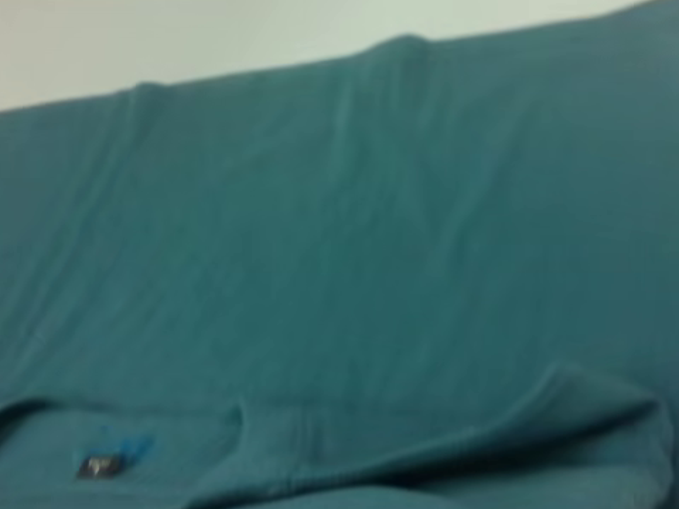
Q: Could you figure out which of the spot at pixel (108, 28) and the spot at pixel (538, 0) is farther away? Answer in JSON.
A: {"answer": "spot at pixel (108, 28)"}
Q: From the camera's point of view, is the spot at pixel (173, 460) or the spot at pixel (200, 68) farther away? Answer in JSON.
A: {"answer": "spot at pixel (200, 68)"}
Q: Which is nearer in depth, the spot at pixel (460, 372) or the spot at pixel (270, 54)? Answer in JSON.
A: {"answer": "spot at pixel (460, 372)"}
